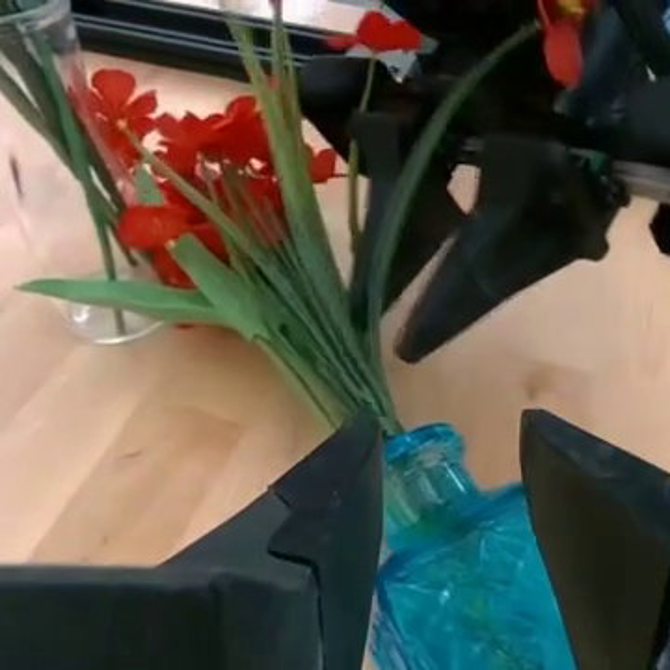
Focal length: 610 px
How big a vertical shift, in the gripper's frame, aims the gripper at the blue vase? Use mm.
74 down
What's the distance from my viewpoint to the blue vase? Use mm. Number only.
168
Camera view: the blue vase left or right of the gripper?
right
